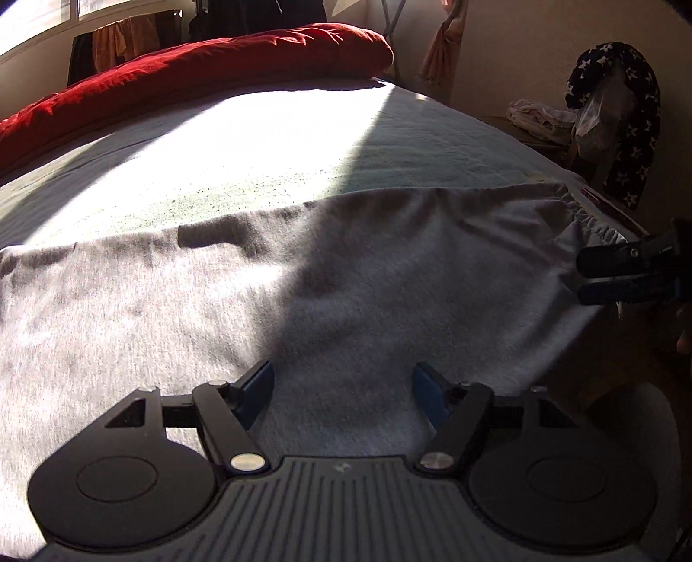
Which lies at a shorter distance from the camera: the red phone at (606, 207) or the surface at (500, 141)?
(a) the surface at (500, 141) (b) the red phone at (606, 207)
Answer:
b
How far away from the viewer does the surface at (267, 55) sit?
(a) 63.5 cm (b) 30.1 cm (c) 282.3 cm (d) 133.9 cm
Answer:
a
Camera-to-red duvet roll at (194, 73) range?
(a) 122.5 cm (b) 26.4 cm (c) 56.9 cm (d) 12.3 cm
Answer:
c
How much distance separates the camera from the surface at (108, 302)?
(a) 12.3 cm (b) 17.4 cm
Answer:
b
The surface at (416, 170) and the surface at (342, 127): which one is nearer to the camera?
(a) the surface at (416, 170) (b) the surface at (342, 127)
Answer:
a
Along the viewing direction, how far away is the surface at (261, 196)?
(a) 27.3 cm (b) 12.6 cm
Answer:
a
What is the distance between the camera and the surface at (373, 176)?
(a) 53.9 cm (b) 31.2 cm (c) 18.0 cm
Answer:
b
